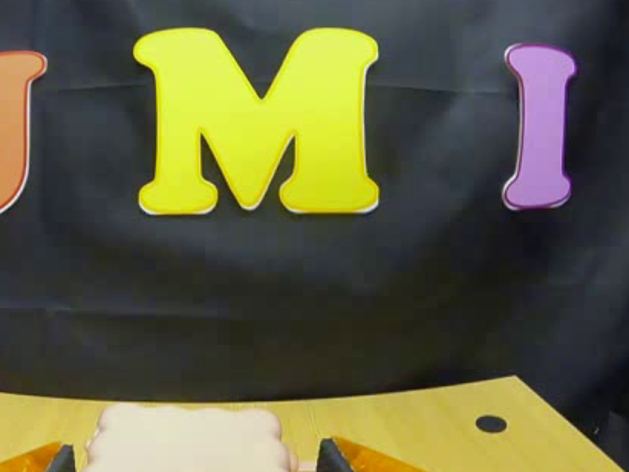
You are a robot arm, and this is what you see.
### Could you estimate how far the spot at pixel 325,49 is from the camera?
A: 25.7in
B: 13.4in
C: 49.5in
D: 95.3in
A

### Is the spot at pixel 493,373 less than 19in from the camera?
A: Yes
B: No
B

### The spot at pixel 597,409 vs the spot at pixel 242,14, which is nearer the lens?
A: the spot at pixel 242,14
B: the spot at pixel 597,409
A

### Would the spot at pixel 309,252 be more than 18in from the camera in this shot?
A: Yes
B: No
A

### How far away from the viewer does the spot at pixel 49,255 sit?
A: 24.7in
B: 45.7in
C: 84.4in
A

